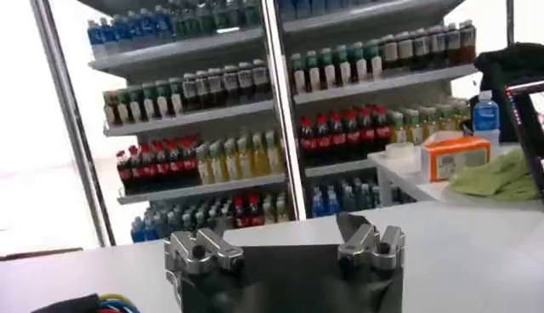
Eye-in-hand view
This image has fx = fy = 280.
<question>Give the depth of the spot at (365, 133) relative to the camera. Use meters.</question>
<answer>About 1.34m.</answer>
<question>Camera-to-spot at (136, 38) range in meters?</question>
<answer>1.41m from the camera.</answer>
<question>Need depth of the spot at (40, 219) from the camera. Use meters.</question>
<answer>Somewhere near 2.27m.</answer>
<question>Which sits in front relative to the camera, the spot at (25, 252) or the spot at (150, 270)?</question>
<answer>Closer: the spot at (150, 270)</answer>
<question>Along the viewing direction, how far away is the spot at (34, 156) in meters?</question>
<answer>2.17m from the camera.</answer>
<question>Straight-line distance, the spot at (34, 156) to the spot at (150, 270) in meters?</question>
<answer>Estimated: 2.33m.</answer>
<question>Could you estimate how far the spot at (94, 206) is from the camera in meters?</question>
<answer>Looks like 2.17m.</answer>
